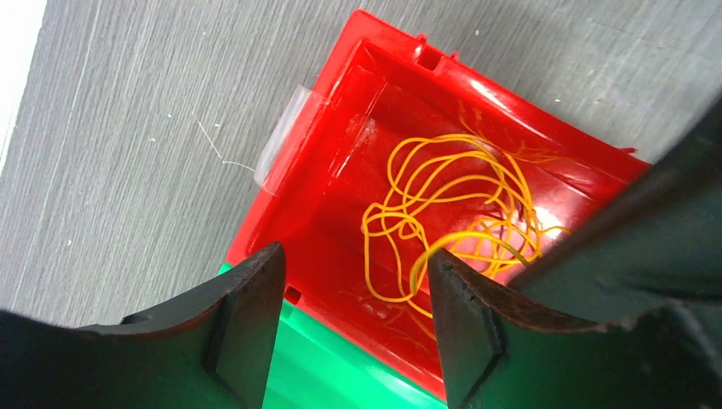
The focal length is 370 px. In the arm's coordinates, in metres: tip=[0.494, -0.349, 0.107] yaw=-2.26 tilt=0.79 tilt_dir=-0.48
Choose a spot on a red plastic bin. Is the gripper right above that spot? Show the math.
Red plastic bin: pixel (397, 97)
Going straight down, the gripper lands at: (382, 223)
Offset right in the picture ~ 0.009 m
Offset up in the picture ~ 0.074 m
Picture right, in the arm's axes = (cos(yaw), sin(yaw)) = (cos(-2.26), sin(-2.26)) = (-0.636, -0.772)
Picture up, in the arm's axes = (-sin(yaw), cos(yaw)) = (0.772, -0.636)
Move = offset right * picture right + offset up * picture up = 0.009 * (-0.636, -0.772) + 0.074 * (0.772, -0.636) = (0.051, -0.054) m
Goal = tip + move = (0.494, -0.349) + (0.051, -0.054) = (0.545, -0.403) m
Length of the move = sqrt(0.051**2 + (-0.054)**2) = 0.074 m
Lined up (within 0.02 m)? 0.074 >= 0.02, so no
